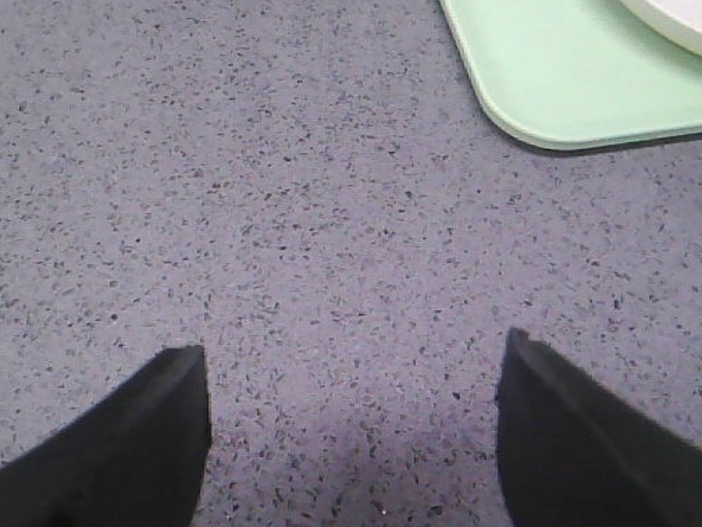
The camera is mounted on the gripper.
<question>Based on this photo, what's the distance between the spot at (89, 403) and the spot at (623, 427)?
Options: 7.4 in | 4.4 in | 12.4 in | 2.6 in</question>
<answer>7.4 in</answer>
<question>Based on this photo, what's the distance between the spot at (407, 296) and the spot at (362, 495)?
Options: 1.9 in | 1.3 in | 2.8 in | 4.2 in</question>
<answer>2.8 in</answer>
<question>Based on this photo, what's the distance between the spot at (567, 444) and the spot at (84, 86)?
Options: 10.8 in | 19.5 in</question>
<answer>10.8 in</answer>
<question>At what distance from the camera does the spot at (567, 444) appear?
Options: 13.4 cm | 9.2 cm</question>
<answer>9.2 cm</answer>
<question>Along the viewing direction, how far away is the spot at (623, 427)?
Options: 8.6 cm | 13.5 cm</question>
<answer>8.6 cm</answer>
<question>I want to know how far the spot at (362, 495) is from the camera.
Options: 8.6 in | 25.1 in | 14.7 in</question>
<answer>8.6 in</answer>
